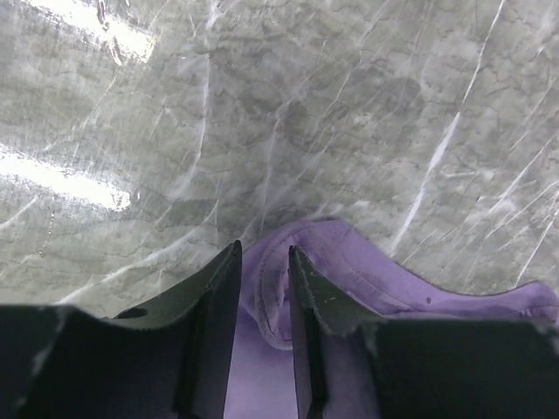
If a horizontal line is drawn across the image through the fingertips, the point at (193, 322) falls below it.
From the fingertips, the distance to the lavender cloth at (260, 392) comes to 11.9 cm.
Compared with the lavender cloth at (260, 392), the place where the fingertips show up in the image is higher.
